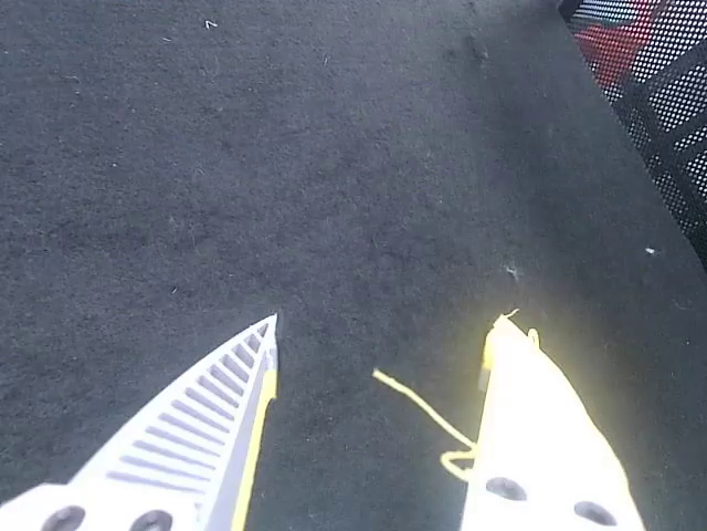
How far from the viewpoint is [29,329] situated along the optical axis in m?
0.189

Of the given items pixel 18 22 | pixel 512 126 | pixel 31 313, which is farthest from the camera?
pixel 512 126

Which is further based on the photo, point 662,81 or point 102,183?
point 662,81

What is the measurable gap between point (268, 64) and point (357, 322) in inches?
6.10

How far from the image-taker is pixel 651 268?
0.350 m

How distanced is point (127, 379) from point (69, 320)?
0.106ft

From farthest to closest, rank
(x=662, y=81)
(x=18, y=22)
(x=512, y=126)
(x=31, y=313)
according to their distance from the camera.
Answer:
(x=662, y=81) → (x=512, y=126) → (x=18, y=22) → (x=31, y=313)

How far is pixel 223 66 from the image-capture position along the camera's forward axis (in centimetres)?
27.3

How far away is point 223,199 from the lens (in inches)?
9.49

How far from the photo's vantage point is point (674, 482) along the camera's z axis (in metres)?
0.286

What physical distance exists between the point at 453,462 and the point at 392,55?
24.9cm

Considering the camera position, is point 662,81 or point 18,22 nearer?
point 18,22

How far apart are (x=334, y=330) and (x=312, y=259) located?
37 mm

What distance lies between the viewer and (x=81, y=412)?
0.185 metres

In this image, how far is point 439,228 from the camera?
11.32 inches

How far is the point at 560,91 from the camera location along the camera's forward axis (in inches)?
15.51

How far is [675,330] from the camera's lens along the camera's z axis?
1.098ft

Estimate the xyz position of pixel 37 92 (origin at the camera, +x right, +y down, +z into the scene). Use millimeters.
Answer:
(-136, -74, 225)

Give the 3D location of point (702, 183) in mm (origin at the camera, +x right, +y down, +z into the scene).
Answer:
(332, -69, 462)

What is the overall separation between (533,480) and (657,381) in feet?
0.934

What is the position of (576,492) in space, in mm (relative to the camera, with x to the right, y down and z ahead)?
(36, 36, 78)

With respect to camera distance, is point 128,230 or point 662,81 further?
point 662,81

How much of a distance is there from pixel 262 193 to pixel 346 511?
0.150 m
